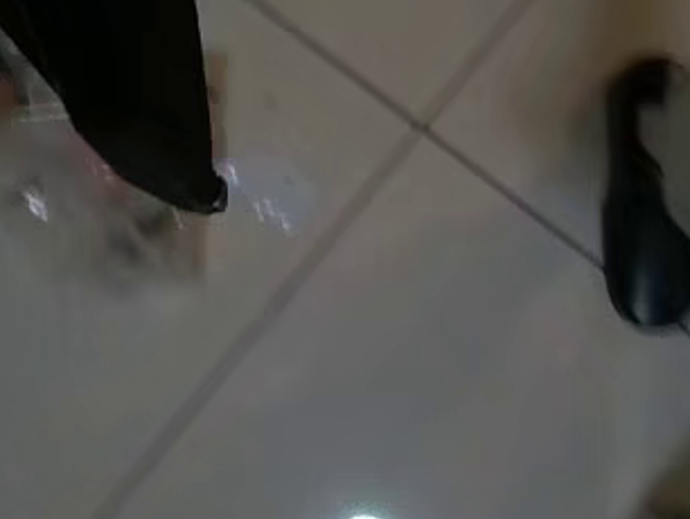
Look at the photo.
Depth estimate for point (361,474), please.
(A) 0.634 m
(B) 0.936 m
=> A
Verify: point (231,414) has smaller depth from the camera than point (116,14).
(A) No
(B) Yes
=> A
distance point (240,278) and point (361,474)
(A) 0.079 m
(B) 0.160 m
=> B
